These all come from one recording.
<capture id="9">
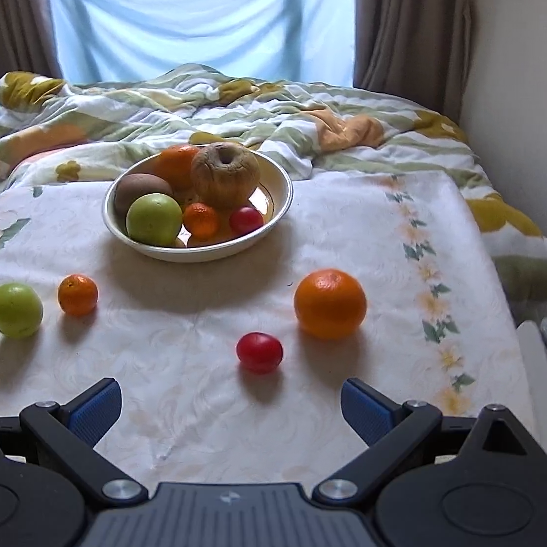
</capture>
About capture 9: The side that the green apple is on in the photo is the left.
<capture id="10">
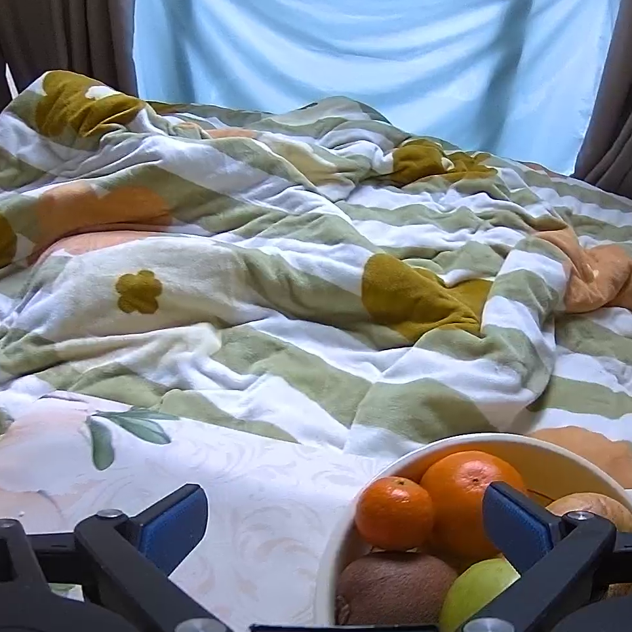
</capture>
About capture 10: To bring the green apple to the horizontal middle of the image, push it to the left.
